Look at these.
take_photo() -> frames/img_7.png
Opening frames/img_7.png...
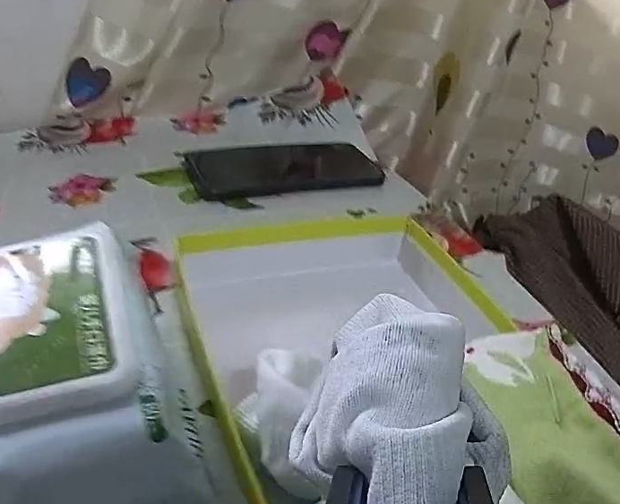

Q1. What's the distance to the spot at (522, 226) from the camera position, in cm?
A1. 63.1 centimeters

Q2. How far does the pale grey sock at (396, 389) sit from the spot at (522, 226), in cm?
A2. 57.2 centimeters

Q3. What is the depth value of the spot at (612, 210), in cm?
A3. 72.2 centimeters

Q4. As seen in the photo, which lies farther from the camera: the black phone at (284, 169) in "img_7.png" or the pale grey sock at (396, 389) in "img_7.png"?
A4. The black phone

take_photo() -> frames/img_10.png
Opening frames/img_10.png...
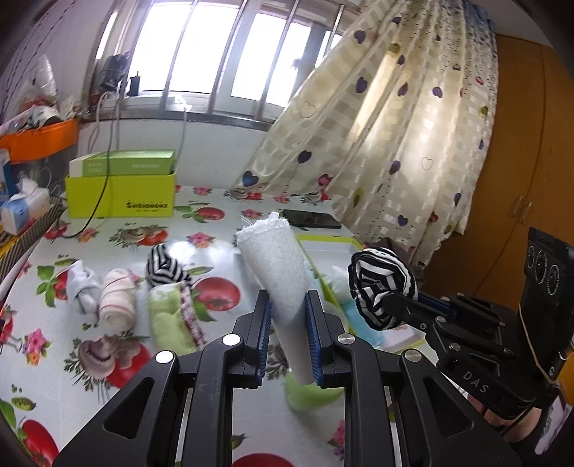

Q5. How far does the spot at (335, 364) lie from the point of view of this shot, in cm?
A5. 7.0 centimeters

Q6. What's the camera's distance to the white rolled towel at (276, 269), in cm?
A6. 11.2 centimeters

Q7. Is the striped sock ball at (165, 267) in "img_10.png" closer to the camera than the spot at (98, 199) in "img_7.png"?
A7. Yes

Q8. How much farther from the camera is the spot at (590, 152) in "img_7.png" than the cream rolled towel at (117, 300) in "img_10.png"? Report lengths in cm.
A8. 50.3 centimeters

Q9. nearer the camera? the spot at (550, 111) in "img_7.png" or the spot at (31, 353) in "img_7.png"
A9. The spot at (31, 353) in "img_7.png"

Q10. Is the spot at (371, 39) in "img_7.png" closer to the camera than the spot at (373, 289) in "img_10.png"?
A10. No

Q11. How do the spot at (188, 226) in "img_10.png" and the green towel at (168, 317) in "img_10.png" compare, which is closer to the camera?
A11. The green towel at (168, 317) in "img_10.png"

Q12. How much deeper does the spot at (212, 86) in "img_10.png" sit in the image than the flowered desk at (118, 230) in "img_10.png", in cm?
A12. 12.6 centimeters

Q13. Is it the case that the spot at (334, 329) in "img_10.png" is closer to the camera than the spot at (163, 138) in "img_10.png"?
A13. Yes

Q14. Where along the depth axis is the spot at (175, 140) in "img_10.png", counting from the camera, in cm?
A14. 51.1 centimeters

